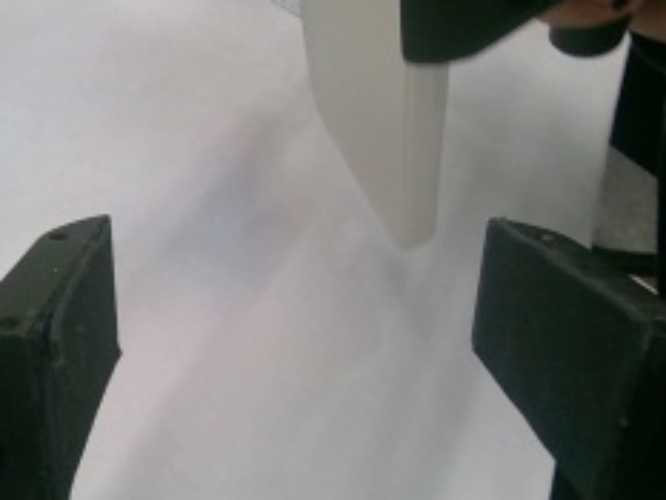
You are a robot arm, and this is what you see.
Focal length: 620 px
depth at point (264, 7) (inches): 11.9
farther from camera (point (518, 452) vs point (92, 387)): point (518, 452)
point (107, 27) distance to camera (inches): 9.8
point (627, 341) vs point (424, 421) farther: point (424, 421)
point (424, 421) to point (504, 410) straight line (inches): 1.5
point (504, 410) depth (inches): 9.6
